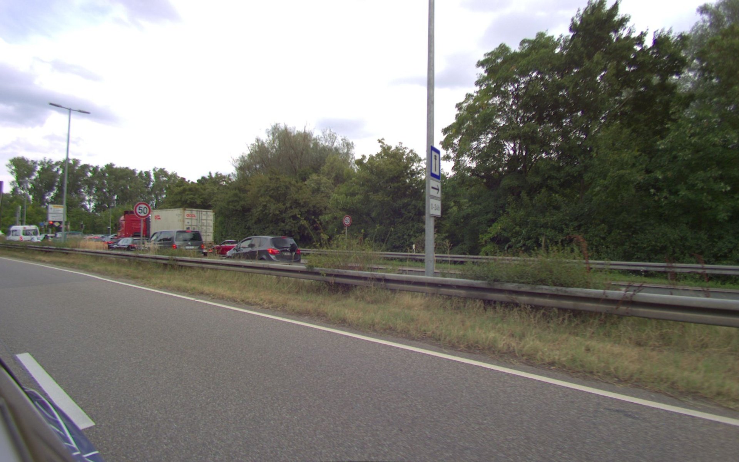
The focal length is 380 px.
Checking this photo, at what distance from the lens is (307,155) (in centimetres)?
5501

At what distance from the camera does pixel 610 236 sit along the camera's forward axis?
64.2 feet

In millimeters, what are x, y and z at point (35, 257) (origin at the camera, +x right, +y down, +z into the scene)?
(-21444, 1793, 25106)

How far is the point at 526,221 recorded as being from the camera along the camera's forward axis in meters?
23.8

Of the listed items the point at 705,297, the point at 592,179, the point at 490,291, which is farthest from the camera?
the point at 592,179

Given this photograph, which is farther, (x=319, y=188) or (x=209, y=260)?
(x=319, y=188)

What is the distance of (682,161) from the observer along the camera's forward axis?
1833cm

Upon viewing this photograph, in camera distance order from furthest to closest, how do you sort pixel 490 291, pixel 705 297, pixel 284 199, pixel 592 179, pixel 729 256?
1. pixel 284 199
2. pixel 592 179
3. pixel 729 256
4. pixel 490 291
5. pixel 705 297

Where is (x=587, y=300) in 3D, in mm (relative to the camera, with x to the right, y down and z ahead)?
(3002, 930, 5161)

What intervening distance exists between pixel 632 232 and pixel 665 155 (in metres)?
4.28

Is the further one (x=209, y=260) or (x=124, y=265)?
(x=124, y=265)

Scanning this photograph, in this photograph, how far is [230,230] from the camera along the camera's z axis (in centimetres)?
4325

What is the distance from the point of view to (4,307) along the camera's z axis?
8.26m

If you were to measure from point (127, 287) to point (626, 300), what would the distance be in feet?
40.7

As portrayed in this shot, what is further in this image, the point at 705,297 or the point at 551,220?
the point at 551,220

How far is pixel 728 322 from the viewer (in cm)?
422

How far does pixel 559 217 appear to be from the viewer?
20955 millimetres

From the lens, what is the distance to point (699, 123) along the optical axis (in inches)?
725

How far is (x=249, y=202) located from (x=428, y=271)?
38629mm

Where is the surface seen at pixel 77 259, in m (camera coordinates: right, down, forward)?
(-17.10, 1.70, 22.90)

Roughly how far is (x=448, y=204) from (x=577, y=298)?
86.3 feet

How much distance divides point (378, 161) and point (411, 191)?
6033 mm

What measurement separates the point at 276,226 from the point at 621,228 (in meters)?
29.1
